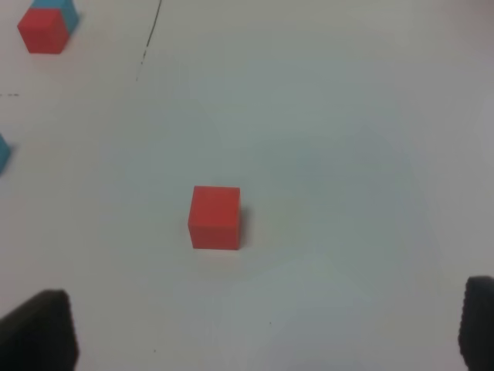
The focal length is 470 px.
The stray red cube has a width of 4.3 centimeters.
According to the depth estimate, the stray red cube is 38.5 centimeters from the camera.
